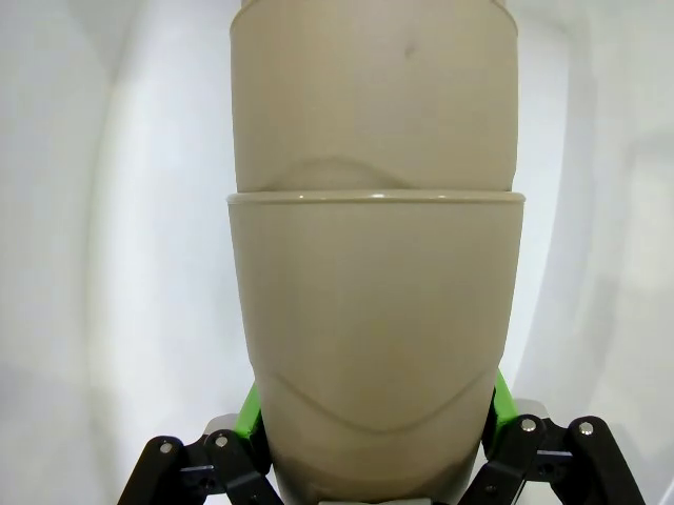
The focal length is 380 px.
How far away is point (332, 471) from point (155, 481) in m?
0.04

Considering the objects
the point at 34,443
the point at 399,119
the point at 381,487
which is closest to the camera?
the point at 399,119

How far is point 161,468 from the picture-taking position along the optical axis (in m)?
0.08

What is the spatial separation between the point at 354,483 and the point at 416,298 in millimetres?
54

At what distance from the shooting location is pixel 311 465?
90mm

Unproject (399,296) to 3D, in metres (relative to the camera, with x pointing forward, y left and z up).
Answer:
(0.071, -0.011, -0.007)

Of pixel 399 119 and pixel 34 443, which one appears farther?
pixel 34 443

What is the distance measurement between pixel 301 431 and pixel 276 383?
1.4 centimetres

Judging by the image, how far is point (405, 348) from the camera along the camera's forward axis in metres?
0.07

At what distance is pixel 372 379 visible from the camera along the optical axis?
0.08 metres

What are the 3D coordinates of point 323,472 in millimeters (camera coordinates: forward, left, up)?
(89, 4, -55)

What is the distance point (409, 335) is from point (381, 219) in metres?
0.02

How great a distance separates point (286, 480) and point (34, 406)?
0.31m

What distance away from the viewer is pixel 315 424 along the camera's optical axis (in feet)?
0.28

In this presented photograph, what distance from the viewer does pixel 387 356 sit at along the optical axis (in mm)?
74

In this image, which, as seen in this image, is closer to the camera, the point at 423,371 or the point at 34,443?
the point at 423,371

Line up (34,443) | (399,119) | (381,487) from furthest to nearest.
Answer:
1. (34,443)
2. (381,487)
3. (399,119)

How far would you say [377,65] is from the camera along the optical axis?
61 mm

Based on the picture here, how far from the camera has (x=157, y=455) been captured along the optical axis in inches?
3.34

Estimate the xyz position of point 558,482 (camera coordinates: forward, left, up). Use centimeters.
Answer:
(8.4, -6.4, -6.4)

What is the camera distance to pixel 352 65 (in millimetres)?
61

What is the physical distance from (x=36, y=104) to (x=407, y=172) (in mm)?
307
